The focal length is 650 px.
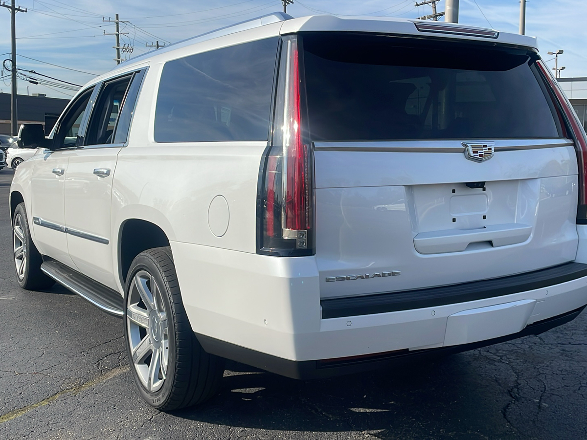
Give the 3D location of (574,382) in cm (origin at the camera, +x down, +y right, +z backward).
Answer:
(100, 172, -394)

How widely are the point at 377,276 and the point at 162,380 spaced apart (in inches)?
54.5

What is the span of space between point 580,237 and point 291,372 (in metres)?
1.85

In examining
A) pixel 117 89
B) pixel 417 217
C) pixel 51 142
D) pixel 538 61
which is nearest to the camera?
pixel 417 217

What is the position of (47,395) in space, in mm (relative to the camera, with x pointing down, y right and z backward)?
(1023, -1433, -3773)

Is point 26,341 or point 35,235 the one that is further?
point 35,235

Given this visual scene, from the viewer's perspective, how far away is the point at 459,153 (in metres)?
3.03

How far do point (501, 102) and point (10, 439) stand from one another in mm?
3034

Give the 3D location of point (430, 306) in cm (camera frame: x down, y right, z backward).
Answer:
(38, 60, -284)

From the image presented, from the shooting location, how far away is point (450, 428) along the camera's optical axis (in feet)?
10.9

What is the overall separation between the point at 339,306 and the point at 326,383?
140 centimetres

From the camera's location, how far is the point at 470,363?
429 centimetres

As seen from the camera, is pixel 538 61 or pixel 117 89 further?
pixel 117 89

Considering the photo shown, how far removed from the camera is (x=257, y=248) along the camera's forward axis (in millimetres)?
2743

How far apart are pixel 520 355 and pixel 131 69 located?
3.32 meters

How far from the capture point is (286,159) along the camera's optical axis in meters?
2.72

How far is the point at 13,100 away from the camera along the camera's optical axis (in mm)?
42694

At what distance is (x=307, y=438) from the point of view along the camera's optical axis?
3.21 meters

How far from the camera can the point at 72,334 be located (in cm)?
496

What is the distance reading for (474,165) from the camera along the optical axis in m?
3.06

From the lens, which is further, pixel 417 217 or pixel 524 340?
pixel 524 340

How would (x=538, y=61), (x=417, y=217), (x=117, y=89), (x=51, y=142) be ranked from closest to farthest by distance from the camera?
(x=417, y=217)
(x=538, y=61)
(x=117, y=89)
(x=51, y=142)

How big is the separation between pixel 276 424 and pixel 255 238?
1166 mm
